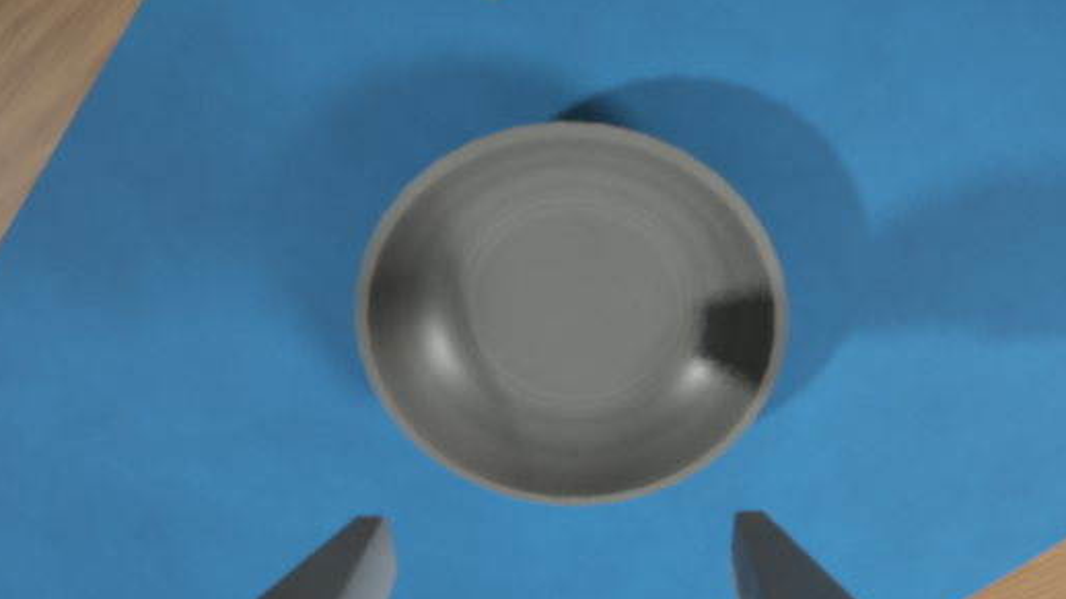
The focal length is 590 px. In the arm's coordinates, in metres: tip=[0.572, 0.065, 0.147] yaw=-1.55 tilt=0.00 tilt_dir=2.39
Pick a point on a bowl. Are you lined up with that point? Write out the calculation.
Bowl: pixel (571, 313)
Spot straight below the gripper: (574, 373)
Error right in the picture: about -0.001 m
Error up in the picture: about 0.019 m
Picture right, in the arm's axes = (cos(yaw), sin(yaw)) = (cos(-1.55), sin(-1.55)) = (0.021, -1.000)
Picture up, in the arm's axes = (-sin(yaw), cos(yaw)) = (1.000, 0.021)
Move = error right * picture right + error up * picture up = -0.001 * (0.021, -1.000) + 0.019 * (1.000, 0.021) = (0.019, 0.001) m
New position = tip + move = (0.572, 0.065) + (0.019, 0.001) = (0.591, 0.066) m
Length of the move = sqrt(0.019^2 + 0.001^2) = 0.019 m
Lined up (within 0.02 m)? 0.019 < 0.02, so yes
